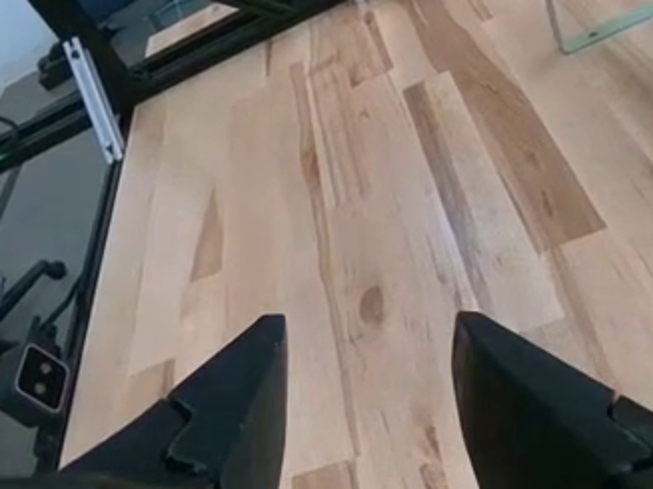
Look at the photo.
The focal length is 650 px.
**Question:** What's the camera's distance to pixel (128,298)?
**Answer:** 0.550 m

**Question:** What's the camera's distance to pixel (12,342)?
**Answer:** 1.931 m

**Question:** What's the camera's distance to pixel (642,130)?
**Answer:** 0.429 m

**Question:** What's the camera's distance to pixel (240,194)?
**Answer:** 0.577 m

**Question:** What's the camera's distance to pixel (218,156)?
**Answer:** 0.637 m

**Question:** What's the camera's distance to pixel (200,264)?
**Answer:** 0.539 m

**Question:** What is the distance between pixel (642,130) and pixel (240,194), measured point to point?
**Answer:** 0.324 m

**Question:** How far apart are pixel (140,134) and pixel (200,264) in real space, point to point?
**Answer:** 0.271 m

